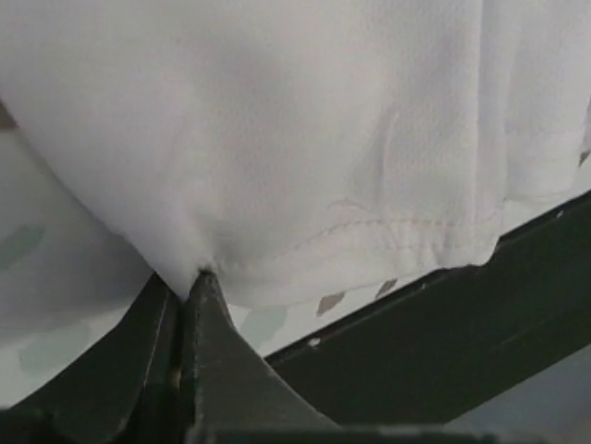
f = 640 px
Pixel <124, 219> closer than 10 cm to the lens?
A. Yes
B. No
B. No
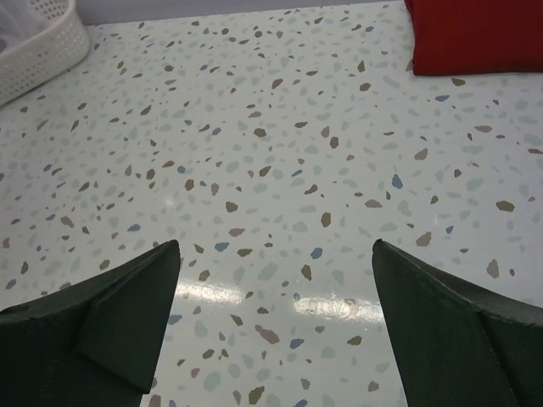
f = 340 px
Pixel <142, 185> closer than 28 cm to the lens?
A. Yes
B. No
B. No
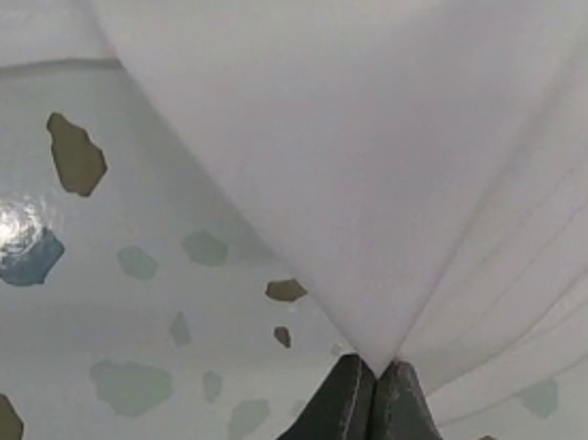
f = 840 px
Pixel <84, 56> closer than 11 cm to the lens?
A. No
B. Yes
A. No
